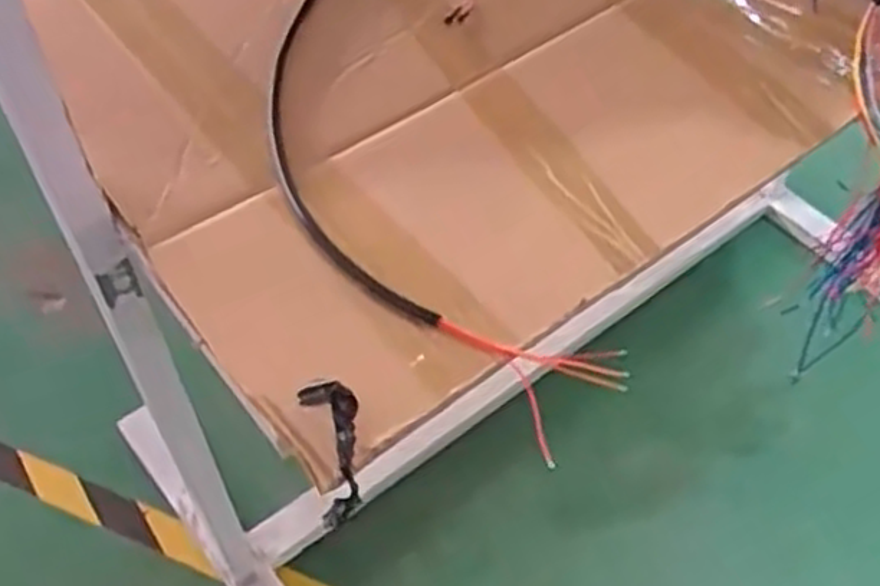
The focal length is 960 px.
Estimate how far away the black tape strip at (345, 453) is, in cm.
52.1
